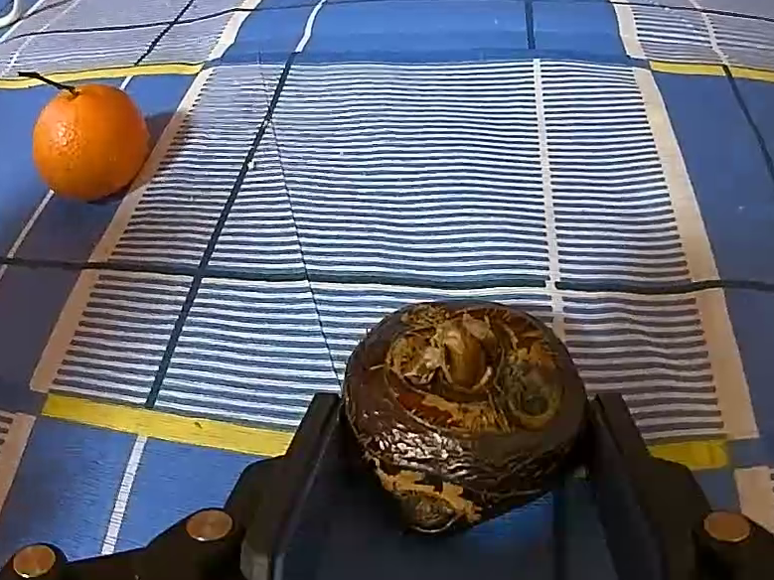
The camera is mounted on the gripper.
[request] Is the dark wrinkled fruit located at (465, 396) at a larger or smaller distance from the camera than the orange located at (89, 137)? Say farther or closer.
[reply] closer
[request] To place the orange located at (89, 137) at the dark wrinkled fruit located at (465, 396), which direction across the image would it travel, left or right?
[reply] right
[request] if the fingers only open to 0.06 meters, is the dark wrinkled fruit located at (465, 396) narrow enough for them? (Y/N)
[reply] Y
[request] In this photo, which way must the dark wrinkled fruit located at (465, 396) travel vertically to reach the orange located at (89, 137): up or down?
[reply] up
